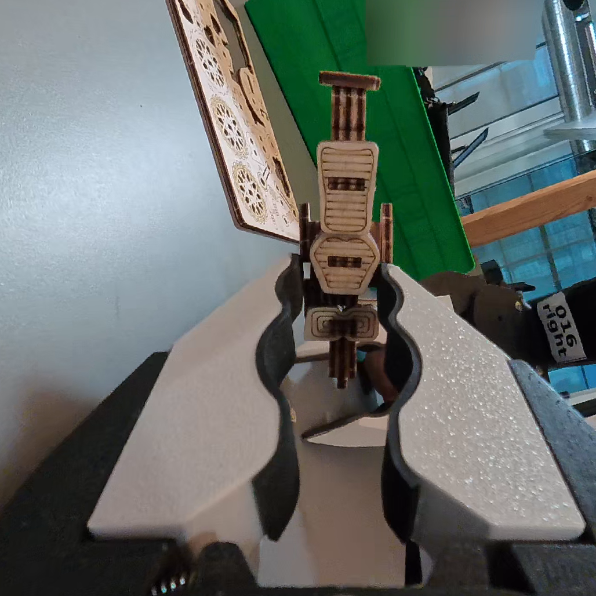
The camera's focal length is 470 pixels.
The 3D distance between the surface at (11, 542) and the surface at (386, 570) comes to 0.245 m.
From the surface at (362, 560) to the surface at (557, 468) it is 0.195 m.
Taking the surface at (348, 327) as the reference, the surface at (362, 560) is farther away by 0.087 m.
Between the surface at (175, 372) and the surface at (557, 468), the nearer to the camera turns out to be the surface at (557, 468).
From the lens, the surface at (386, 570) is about 0.257 m away.
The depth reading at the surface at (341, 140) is 0.124 m.
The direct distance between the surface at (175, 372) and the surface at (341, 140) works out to 0.074 m.
